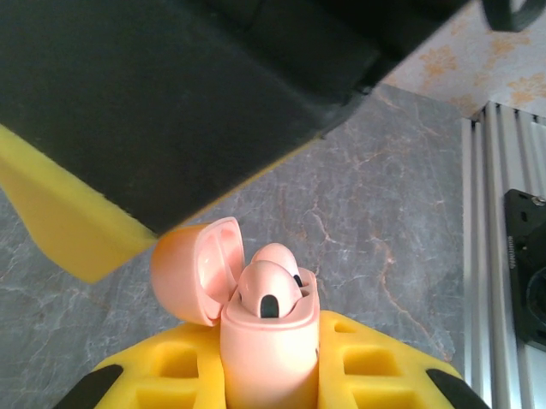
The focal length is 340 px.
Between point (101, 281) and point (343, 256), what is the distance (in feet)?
0.73

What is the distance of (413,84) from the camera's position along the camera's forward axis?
23.12 inches

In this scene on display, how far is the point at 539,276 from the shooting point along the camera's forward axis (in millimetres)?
338

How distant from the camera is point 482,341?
30.4cm

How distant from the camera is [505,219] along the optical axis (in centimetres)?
39.9

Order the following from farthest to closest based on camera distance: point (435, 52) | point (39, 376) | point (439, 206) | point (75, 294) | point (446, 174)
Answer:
point (435, 52), point (446, 174), point (439, 206), point (75, 294), point (39, 376)

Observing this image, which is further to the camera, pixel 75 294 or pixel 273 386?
pixel 75 294

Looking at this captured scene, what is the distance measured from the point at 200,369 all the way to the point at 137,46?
0.06 m

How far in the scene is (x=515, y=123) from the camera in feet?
1.75

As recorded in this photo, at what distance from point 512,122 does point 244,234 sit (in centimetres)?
47.9

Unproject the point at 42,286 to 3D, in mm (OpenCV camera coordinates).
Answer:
(-190, 68, 273)

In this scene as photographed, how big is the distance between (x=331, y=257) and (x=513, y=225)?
22.7 centimetres

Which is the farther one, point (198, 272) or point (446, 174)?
point (446, 174)

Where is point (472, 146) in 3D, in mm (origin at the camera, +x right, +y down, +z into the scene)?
(295, -85, 498)

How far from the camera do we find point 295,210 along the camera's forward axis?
1.185 feet

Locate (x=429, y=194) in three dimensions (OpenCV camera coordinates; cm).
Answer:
(18.8, -1.2, 40.6)

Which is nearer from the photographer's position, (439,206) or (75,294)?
(75,294)

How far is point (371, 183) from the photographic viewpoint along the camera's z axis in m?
0.40

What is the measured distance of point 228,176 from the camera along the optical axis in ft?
0.17

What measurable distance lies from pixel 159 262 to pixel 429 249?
1.129 ft

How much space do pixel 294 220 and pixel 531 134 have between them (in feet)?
1.40

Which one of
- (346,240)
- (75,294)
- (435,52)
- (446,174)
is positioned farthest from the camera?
(435,52)

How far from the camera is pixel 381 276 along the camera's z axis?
12.83 inches
